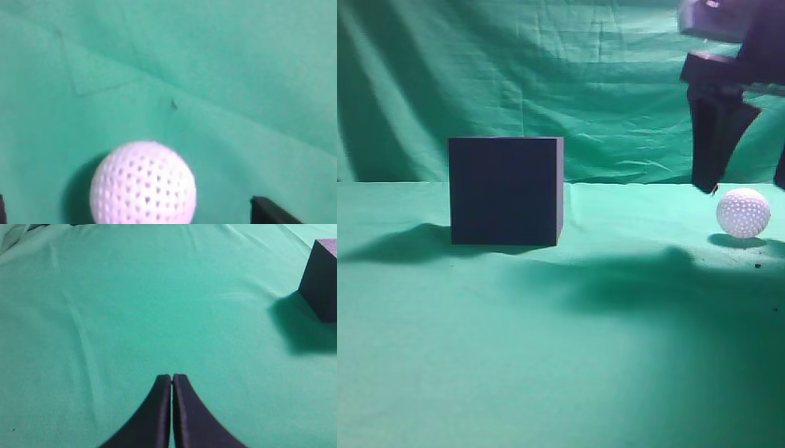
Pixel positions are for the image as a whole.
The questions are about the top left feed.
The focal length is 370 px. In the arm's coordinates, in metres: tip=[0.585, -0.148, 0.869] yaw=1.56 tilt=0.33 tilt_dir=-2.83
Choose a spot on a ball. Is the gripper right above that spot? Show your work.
Ball: pixel (144, 196)
Going straight down, the gripper lands at: (128, 177)
Offset right in the picture: about 0.006 m
Offset up in the picture: about -0.007 m
Picture right, in the arm's axes = (cos(yaw), sin(yaw)) = (cos(1.56), sin(1.56)) = (0.011, 1.000)
Picture up, in the arm's axes = (-sin(yaw), cos(yaw)) = (-1.000, 0.011)
Move = offset right * picture right + offset up * picture up = 0.006 * (0.011, 1.000) + (-0.007) * (-1.000, 0.011) = (0.007, 0.006) m
Target = tip + move = (0.585, -0.148) + (0.007, 0.006) = (0.592, -0.142) m
Distance to move = sqrt(0.007^2 + 0.006^2) = 0.009 m
Lined up (within 0.02 m)? 0.009 < 0.02, so yes
